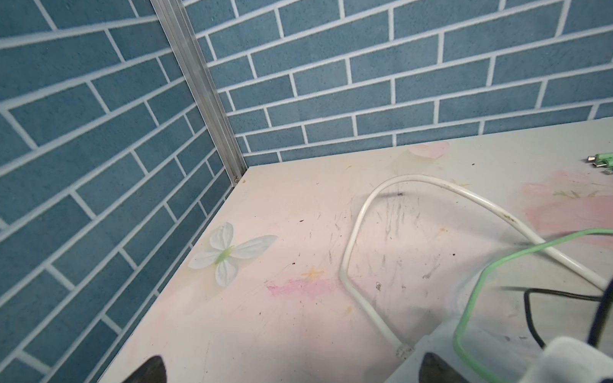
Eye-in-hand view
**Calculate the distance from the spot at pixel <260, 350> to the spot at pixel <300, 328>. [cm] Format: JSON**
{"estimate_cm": 3.8}

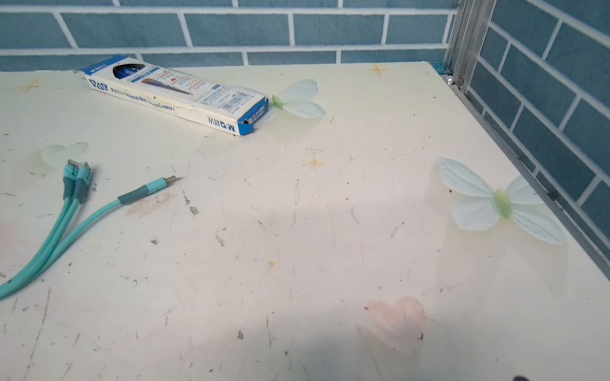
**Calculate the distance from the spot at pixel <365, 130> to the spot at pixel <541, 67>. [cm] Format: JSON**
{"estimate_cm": 20.5}

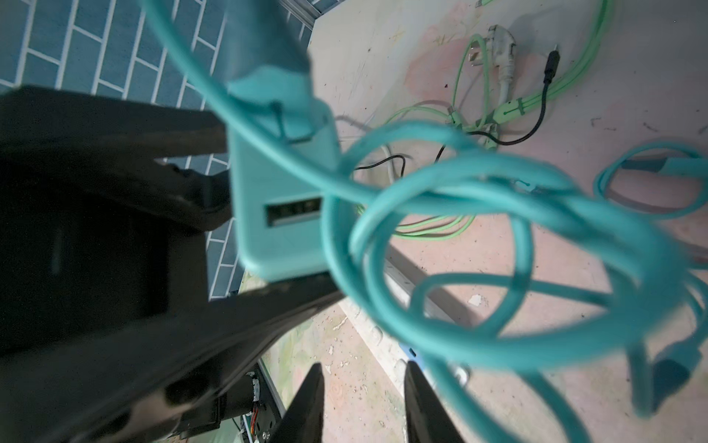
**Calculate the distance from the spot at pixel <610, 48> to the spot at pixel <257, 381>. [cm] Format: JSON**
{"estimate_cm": 63.2}

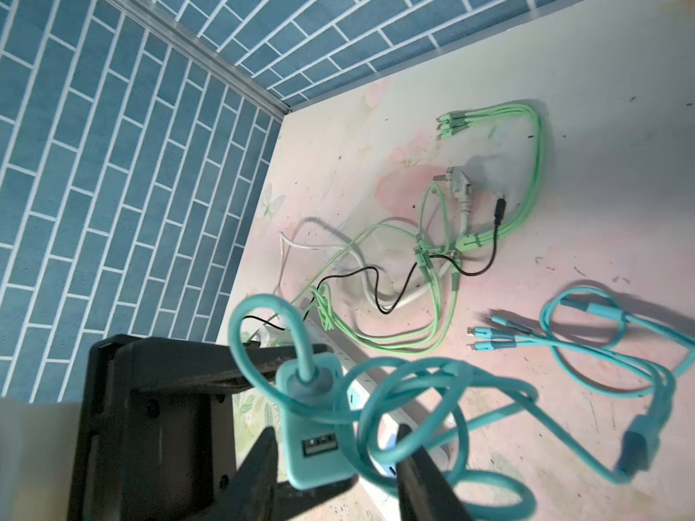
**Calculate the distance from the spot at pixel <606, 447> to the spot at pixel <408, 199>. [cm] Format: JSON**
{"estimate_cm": 28.7}

